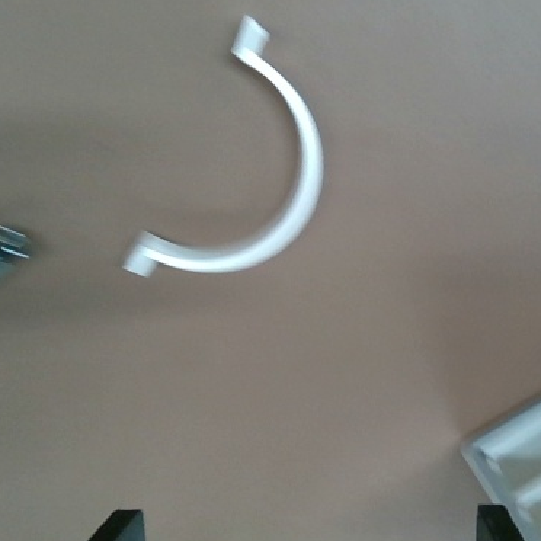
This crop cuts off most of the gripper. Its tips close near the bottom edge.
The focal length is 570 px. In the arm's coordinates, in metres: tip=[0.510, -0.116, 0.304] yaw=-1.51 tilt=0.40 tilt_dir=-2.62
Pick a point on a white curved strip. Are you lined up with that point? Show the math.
White curved strip: at (252, 250)
Going straight down, the gripper lands at: (258, 220)
Gap right in the image ≈ -0.007 m
Gap up in the image ≈ -0.021 m
Image right, in the arm's axes = (cos(yaw), sin(yaw)) = (cos(-1.51), sin(-1.51)) = (0.061, -0.998)
Image up, in the arm's axes = (-sin(yaw), cos(yaw)) = (0.998, 0.061)
Move = gap right × image right + gap up × image up = -0.007 × (0.061, -0.998) + (-0.021) × (0.998, 0.061) = (-0.021, 0.006) m
Target = tip + move = (0.510, -0.116) + (-0.021, 0.006) = (0.489, -0.110) m
Distance to move = √((-0.021)² + 0.006²) = 0.022 m
Lined up (within 0.02 m)? 0.022 ≥ 0.02, so no
